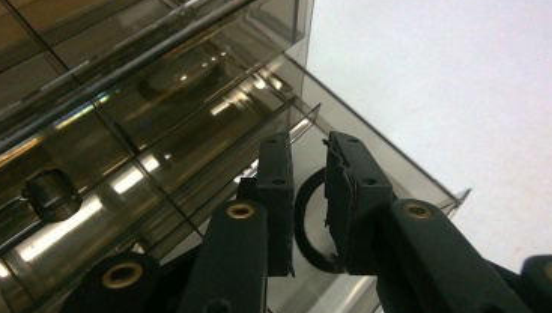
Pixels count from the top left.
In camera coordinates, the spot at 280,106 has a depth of 15.8 centimeters.
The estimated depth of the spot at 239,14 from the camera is 9.6 centimeters.
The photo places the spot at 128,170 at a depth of 11.0 centimeters.
